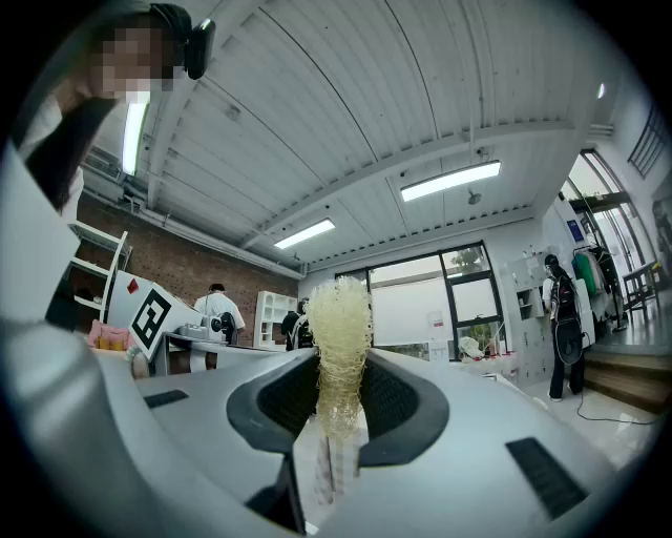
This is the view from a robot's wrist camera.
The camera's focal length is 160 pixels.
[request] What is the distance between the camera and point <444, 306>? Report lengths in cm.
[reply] 277.0
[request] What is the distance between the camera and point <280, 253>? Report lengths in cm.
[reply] 375.8
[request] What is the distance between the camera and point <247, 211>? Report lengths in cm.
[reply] 237.8
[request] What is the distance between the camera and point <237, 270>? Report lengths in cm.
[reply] 308.8
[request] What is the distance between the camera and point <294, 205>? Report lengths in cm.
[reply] 229.3
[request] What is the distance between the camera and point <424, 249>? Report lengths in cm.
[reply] 309.7
